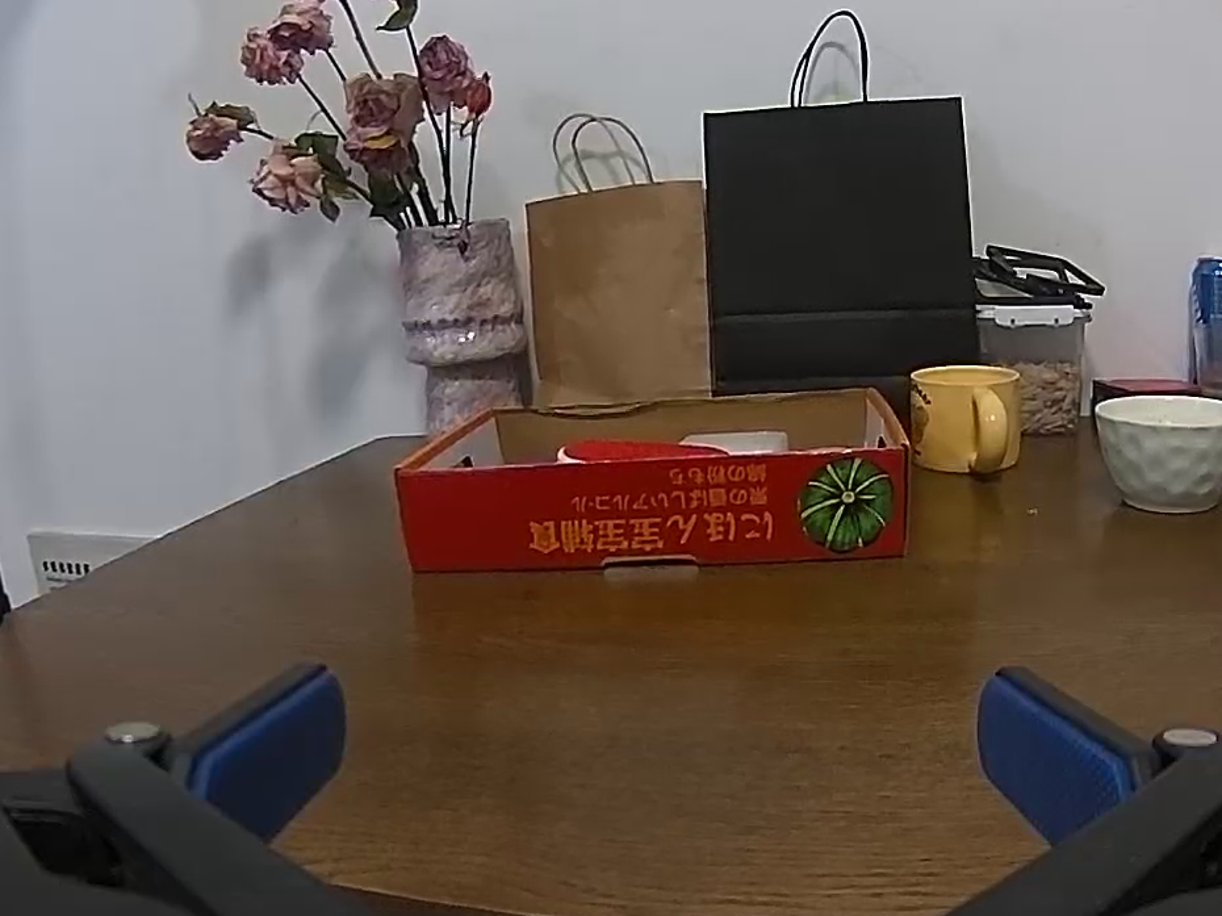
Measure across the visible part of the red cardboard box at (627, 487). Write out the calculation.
Actual span ≈ 32.2 cm
Edges: (398, 501), (907, 470)
Apparent span = √((907 - 398)² + (501 - 470)²) = 510 px
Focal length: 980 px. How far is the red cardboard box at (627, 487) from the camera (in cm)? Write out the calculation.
Depth = focal length × actual span / apparent span = 980 × 32.2 / 510 = 61.9 cm
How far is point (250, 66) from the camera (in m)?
0.92
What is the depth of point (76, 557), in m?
1.37
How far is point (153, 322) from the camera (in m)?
1.24
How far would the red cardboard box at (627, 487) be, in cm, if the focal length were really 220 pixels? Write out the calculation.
Depth = focal length × actual span / apparent span = 220 × 32.2 / 510 = 13.9 cm
